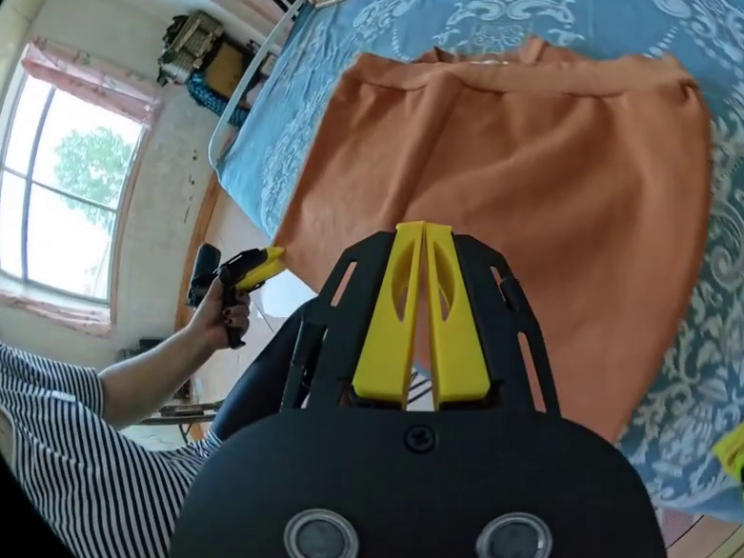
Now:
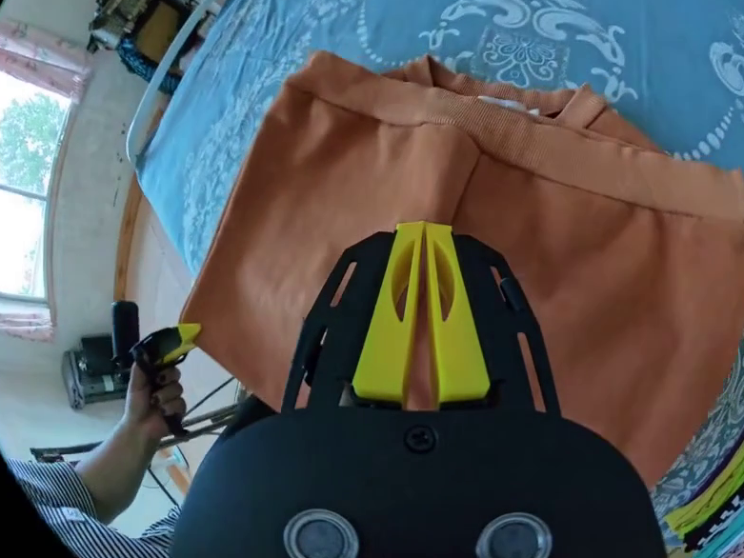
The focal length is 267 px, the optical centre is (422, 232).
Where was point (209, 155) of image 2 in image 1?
[285, 143]
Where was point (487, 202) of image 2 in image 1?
[468, 110]
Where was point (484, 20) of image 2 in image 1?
[474, 19]
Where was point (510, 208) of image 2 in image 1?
[483, 112]
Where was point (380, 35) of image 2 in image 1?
[407, 44]
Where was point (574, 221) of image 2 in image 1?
[529, 111]
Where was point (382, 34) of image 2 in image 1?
[408, 43]
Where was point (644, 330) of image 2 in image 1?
[601, 173]
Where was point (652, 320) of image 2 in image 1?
[607, 165]
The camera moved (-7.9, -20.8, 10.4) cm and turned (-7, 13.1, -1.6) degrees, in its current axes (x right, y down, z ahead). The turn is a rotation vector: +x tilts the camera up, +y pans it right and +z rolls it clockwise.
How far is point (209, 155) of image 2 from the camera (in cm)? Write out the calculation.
Match in image 1: (285, 143)
Lens distortion: too large to triangulate
Depth ≈ 54.7 cm
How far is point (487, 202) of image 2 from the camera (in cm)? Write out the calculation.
Match in image 1: (468, 110)
Lens distortion: too large to triangulate
Depth ≈ 27.4 cm
